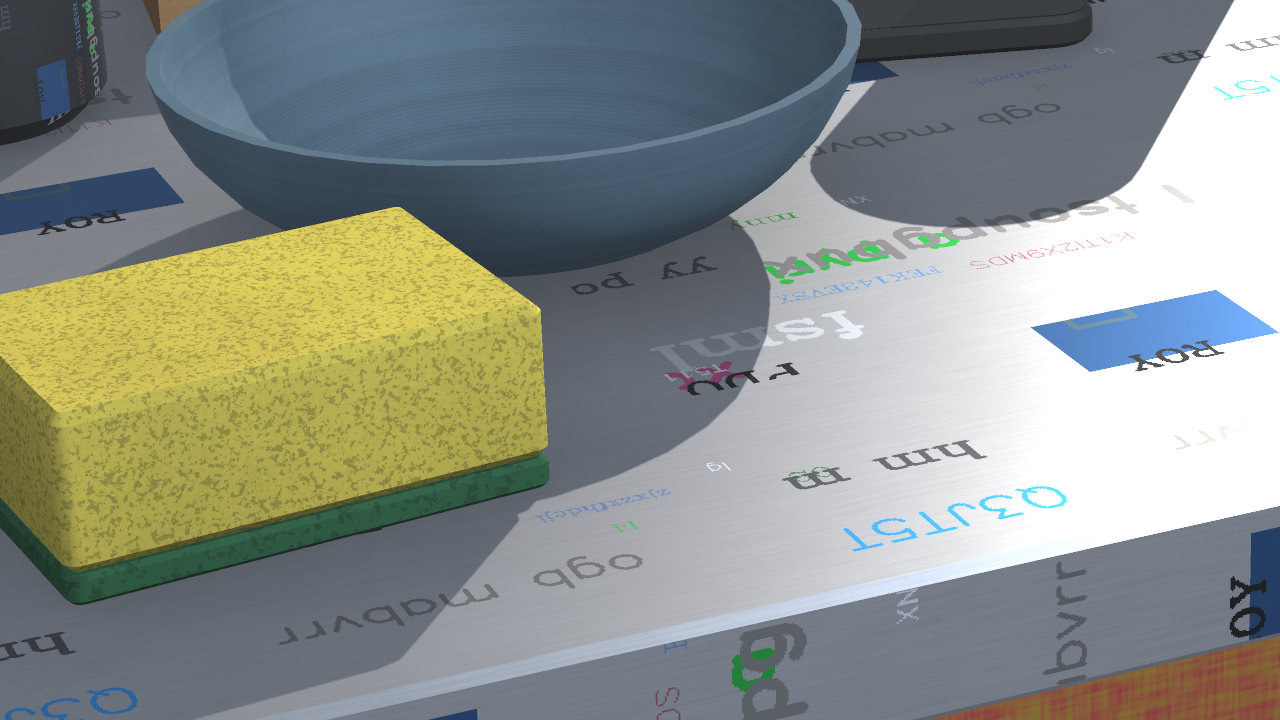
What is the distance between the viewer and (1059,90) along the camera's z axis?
93.1cm

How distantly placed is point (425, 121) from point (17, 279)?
0.352 ft

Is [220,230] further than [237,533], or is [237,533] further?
[220,230]

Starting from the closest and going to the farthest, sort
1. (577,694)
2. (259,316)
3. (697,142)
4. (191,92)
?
(577,694)
(259,316)
(697,142)
(191,92)

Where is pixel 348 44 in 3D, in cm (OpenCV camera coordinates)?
(-6.6, -7.2, 91.0)

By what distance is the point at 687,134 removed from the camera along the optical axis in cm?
79.5

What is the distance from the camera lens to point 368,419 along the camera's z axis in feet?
2.359

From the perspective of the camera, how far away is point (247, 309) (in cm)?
73.1

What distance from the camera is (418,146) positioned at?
90.0cm

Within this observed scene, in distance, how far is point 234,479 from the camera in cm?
71.0

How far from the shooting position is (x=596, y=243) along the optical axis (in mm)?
807

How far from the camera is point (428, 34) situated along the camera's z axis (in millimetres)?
917

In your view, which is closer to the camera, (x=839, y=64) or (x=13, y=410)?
(x=13, y=410)

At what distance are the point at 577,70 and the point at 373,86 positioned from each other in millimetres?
47

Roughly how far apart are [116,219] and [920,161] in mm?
178

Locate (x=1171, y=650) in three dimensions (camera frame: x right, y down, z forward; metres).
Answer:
(0.097, 0.053, 0.729)

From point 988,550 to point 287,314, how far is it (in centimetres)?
13.4

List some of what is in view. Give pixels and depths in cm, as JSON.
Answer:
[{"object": "sponge", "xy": [261, 402], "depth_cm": 70.7}]
